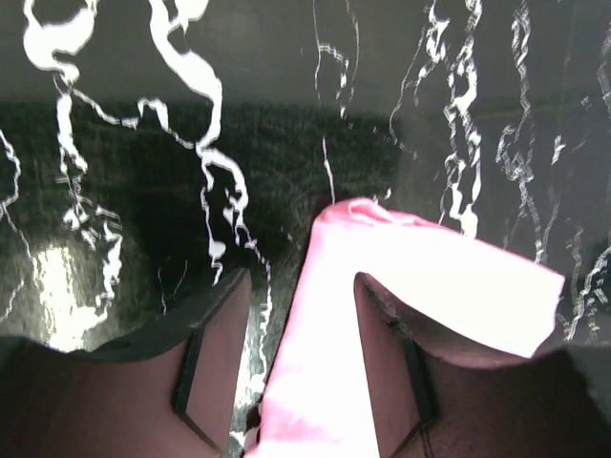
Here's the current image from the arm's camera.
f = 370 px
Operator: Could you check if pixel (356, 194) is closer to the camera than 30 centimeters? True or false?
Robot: true
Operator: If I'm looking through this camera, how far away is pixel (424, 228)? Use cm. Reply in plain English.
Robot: Relative to the camera, pixel (424, 228) sits at a depth of 19.2 centimeters.
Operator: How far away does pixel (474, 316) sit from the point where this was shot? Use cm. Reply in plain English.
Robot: Pixel (474, 316) has a depth from the camera of 22.2 centimeters.
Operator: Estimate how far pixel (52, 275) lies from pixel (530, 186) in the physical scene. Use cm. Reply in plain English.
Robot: A string stretched from pixel (530, 186) to pixel (52, 275) would measure 24.9 centimeters.
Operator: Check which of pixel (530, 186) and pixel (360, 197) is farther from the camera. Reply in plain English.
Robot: Looking at pixel (530, 186) and pixel (360, 197), the one further back is pixel (530, 186).
